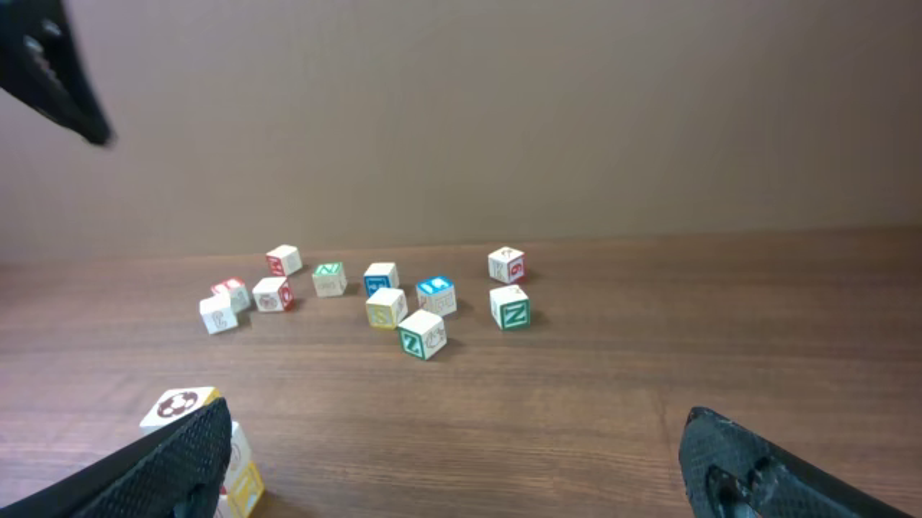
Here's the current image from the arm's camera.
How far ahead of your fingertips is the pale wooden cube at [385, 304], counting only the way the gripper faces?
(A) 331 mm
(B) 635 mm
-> (A) 331 mm
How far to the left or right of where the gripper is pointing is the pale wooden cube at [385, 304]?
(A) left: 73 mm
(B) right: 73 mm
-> (A) left: 73 mm
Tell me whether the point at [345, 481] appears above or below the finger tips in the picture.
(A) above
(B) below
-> (B) below
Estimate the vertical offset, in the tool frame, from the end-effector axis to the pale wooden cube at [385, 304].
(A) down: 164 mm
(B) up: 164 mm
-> (A) down: 164 mm
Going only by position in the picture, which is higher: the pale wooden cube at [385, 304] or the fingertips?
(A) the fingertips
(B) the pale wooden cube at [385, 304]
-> (B) the pale wooden cube at [385, 304]
